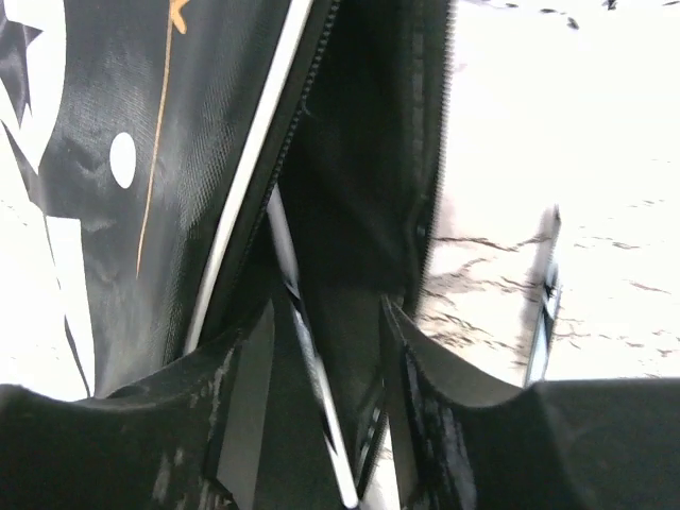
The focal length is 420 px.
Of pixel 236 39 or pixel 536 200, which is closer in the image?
pixel 236 39

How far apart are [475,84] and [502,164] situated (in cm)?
2.9

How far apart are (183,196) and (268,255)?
7.2cm

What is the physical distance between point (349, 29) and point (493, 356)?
13.8cm

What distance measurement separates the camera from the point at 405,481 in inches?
3.89

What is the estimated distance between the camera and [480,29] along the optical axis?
5.35 inches

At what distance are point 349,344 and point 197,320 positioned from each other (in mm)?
93

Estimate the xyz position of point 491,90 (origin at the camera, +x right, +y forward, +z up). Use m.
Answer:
(0.051, 0.141, 0.057)

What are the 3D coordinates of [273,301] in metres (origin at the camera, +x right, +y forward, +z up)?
(-0.031, 0.187, -0.020)

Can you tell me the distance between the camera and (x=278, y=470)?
0.754ft

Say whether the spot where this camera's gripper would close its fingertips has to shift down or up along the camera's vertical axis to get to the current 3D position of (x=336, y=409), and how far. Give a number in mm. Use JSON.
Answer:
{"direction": "down", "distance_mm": 56}

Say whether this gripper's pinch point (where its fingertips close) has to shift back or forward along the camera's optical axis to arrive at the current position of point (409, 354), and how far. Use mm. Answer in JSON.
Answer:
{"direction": "back", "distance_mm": 54}

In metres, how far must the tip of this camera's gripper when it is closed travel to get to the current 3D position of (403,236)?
0.044

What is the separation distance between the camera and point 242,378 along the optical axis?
10.2 centimetres

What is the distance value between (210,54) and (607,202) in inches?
5.20

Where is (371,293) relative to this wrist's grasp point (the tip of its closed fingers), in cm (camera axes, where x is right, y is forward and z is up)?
(1.8, 3.1, 0.4)

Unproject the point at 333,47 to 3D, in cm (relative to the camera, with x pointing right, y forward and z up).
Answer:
(-0.3, 14.4, 7.3)

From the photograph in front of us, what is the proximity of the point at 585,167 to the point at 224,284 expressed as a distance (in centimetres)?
12.3

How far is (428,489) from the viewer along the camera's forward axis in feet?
0.239

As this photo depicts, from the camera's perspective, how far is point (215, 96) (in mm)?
96

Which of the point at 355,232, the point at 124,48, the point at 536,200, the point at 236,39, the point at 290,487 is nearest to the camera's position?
the point at 236,39

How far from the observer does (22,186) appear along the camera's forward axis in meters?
0.229

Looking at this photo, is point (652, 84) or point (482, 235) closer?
point (652, 84)

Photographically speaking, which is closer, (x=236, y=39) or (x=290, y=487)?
(x=236, y=39)

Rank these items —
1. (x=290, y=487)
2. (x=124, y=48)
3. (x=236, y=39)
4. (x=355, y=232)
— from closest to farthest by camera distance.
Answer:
(x=236, y=39)
(x=124, y=48)
(x=355, y=232)
(x=290, y=487)

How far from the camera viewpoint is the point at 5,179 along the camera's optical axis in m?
0.231

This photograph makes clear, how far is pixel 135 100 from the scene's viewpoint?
0.396 feet
